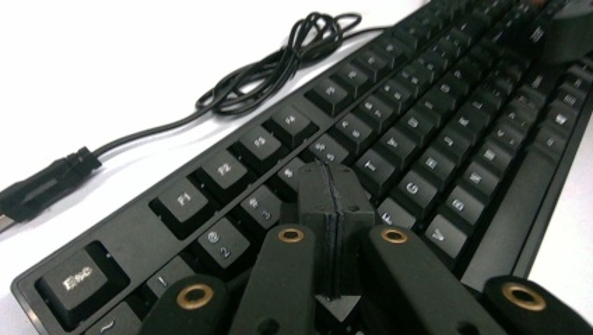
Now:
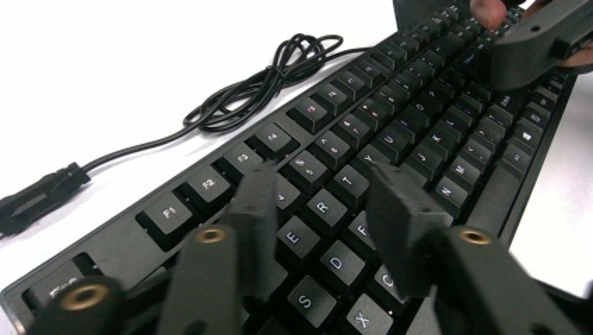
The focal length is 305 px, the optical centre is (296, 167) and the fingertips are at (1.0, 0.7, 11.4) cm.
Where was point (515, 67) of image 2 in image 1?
[569, 42]
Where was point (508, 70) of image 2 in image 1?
[563, 44]
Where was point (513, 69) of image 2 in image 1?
[568, 43]
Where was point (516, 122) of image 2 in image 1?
[549, 104]
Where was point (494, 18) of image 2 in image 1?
out of view
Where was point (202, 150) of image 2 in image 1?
[215, 134]
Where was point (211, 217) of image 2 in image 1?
[228, 204]
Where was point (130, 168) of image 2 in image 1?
[142, 152]
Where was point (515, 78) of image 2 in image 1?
[568, 53]
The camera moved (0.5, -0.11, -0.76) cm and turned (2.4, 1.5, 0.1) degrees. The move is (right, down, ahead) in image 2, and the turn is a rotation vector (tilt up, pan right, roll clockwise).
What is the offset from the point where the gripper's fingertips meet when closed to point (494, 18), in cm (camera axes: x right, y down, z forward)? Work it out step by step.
Same point in image 1: out of view, so can't triangulate
Estimated depth ≈ 16.5 cm
Right of the camera ≈ 10.8 cm
Down from the camera ≈ -8.2 cm
From the fingertips = (right, down, depth) - fingertips = (10.8, -8.2, 16.5) - (1.0, 0.7, 11.4) = (9.8, -8.9, 5.1) cm
Between the fingers? no
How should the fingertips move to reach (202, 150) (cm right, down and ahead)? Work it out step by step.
Same point in image 1: (215, 134)
Lens distortion: small
With the camera's turn undone = (215, 134) rotated by (-2.4, -1.5, -0.1) degrees = (207, 147)
Disparity in x = 207 - 202 = 5 px, too small to triangulate
Estimated depth ≈ 16.0 cm
Right of the camera = (x - centre x) · depth / focal length = (202 - 296) · 16.0 / 305 = -4.9 cm
Down from the camera = (y - centre y) · depth / focal length = (150 - 167) · 16.0 / 305 = -0.9 cm
From the fingertips = (right, down, depth) - fingertips = (-4.9, -0.9, 16.0) - (1.0, 0.7, 11.4) = (-5.9, -1.6, 4.6) cm
Between the fingers? no
